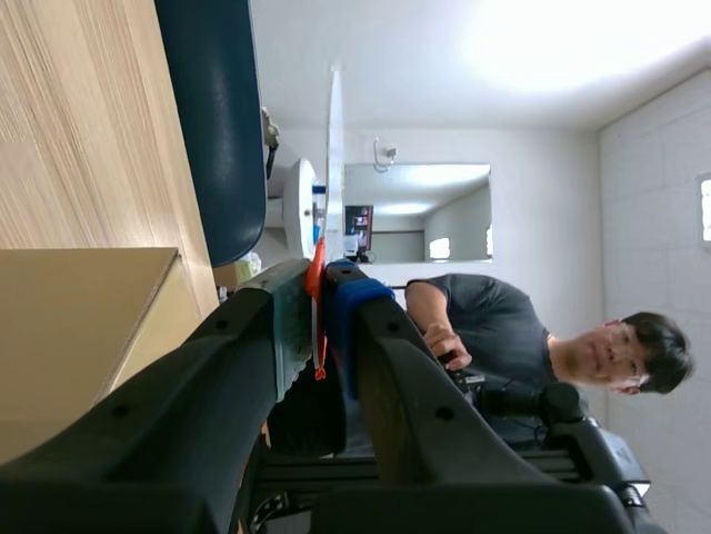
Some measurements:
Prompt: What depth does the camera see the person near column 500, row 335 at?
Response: In this image, the depth of the person near column 500, row 335 is roughly 1.11 metres.

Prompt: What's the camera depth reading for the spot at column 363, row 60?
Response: The camera is separated from the spot at column 363, row 60 by 1.84 metres.

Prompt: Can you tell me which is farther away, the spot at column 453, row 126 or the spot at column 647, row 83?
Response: Between the spot at column 453, row 126 and the spot at column 647, row 83, the greater distance from the camera belongs to the spot at column 453, row 126.

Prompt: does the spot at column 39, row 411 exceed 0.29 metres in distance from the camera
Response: nope

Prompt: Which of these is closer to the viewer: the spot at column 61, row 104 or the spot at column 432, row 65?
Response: Of the spot at column 61, row 104 and the spot at column 432, row 65, nearest the camera position is the spot at column 61, row 104.

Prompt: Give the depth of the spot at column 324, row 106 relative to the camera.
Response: Along the camera's viewing axis, the spot at column 324, row 106 is 2.27 metres out.

